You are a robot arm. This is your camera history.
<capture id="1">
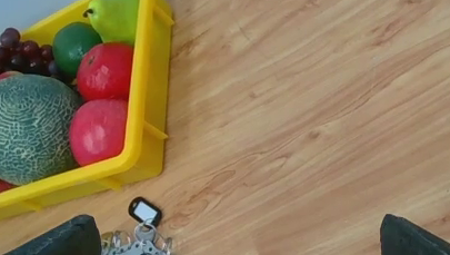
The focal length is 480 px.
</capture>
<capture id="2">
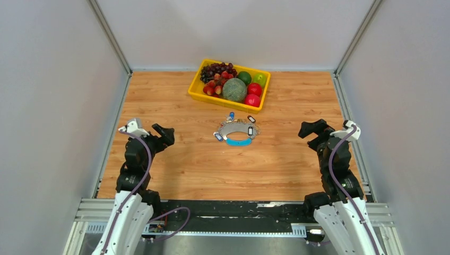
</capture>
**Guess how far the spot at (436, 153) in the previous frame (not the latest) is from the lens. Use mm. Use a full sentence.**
As far as I can tell, the spot at (436, 153) in the previous frame (not the latest) is 344 mm from the camera.

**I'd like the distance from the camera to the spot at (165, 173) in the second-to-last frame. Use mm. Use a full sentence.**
Measured from the camera, the spot at (165, 173) in the second-to-last frame is 484 mm away.

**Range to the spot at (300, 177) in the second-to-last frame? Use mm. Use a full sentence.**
As far as I can tell, the spot at (300, 177) in the second-to-last frame is 397 mm from the camera.

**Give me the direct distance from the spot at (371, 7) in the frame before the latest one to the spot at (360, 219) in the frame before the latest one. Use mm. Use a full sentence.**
From the spot at (371, 7) in the frame before the latest one to the spot at (360, 219) in the frame before the latest one it is 196 mm.

